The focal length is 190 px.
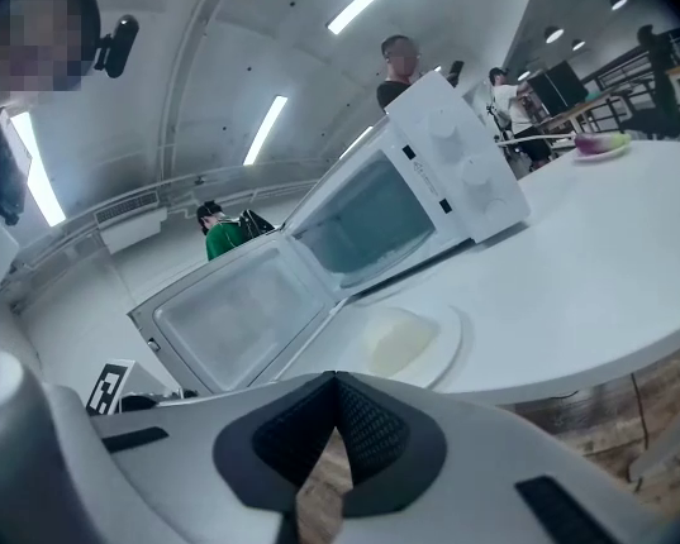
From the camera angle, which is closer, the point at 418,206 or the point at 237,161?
the point at 418,206

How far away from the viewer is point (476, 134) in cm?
18.5

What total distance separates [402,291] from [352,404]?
278 millimetres

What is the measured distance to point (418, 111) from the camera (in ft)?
0.672

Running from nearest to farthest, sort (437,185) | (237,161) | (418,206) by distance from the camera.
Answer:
(437,185) → (418,206) → (237,161)

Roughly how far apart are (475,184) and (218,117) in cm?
362.9

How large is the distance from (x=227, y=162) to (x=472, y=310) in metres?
4.383

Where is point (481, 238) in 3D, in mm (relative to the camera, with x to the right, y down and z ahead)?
(210, -51, 245)

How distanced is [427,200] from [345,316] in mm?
283

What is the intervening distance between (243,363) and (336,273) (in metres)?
0.322

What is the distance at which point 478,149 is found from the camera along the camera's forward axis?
19.4cm

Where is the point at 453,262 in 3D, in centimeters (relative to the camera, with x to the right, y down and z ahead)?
(19.1, -1.7, 29.4)

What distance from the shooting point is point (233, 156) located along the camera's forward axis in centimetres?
312.9

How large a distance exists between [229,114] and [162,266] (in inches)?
103.25

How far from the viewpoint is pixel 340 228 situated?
641 mm

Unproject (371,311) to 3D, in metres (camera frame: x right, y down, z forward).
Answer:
(0.058, 0.073, 0.343)

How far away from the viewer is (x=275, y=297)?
380 millimetres

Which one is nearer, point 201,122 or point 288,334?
point 288,334

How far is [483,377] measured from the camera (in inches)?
4.06

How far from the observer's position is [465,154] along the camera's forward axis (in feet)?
0.673

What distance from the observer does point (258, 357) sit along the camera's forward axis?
0.310 m

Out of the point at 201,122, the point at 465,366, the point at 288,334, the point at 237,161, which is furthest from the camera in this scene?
the point at 237,161

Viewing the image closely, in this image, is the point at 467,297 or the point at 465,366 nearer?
the point at 465,366
